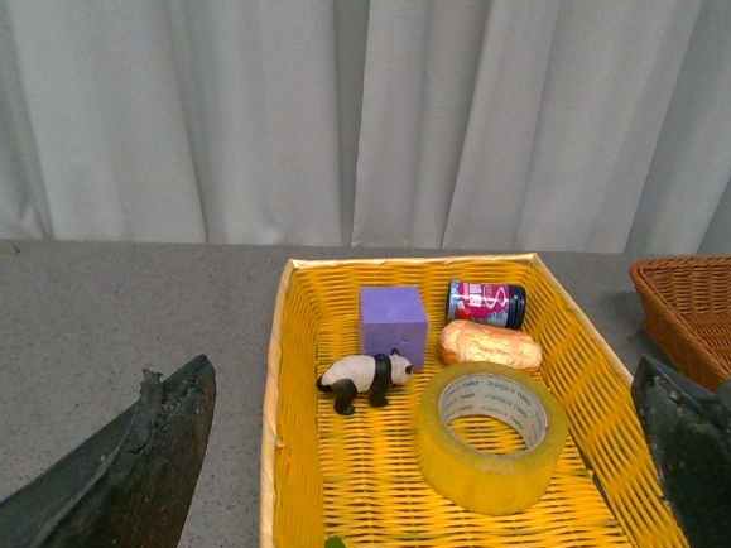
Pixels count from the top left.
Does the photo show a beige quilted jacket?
No.
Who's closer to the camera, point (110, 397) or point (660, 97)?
point (110, 397)
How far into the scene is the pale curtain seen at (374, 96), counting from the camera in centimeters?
56.6
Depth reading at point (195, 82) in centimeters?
59.0
